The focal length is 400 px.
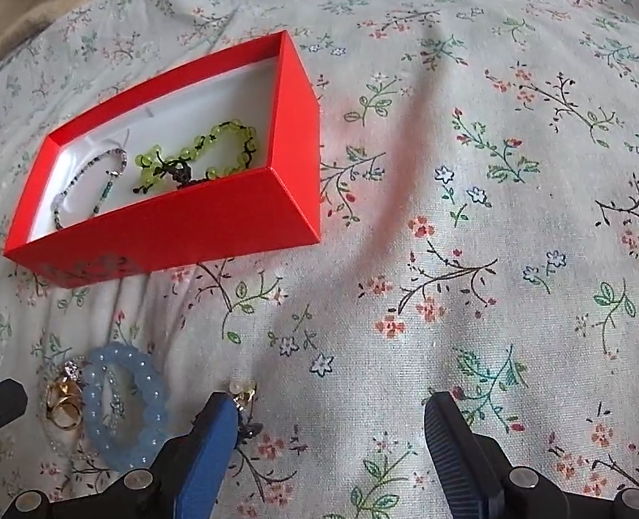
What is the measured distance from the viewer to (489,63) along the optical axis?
20.8 cm

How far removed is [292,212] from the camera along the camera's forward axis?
0.515 feet

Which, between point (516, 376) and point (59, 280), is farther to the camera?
point (59, 280)

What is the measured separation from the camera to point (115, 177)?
0.658 ft

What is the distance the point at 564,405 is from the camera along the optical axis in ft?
0.411

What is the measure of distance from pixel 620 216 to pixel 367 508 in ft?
0.559

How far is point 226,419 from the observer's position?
0.338ft

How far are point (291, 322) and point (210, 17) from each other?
0.343 metres

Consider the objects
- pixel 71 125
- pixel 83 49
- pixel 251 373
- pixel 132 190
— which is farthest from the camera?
pixel 83 49

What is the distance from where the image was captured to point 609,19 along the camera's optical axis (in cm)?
20.9

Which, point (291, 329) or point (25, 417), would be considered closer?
point (291, 329)

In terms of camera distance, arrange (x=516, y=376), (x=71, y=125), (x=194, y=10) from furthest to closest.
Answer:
(x=194, y=10), (x=71, y=125), (x=516, y=376)

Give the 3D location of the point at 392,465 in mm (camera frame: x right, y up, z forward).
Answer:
(27, -77, 134)

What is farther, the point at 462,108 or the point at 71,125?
the point at 71,125

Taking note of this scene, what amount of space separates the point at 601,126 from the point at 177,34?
1.283ft

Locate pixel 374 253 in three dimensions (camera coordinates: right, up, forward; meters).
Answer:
(0.024, 0.003, 0.171)

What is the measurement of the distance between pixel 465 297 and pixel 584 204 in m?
0.077

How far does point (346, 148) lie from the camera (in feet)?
0.677

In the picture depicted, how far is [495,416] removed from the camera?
13.2cm

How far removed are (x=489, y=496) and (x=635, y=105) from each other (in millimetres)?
236

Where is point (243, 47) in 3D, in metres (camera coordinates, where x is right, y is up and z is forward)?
(-0.038, 0.108, 0.179)

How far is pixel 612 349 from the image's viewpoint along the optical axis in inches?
5.03

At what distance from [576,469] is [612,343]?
0.175 ft
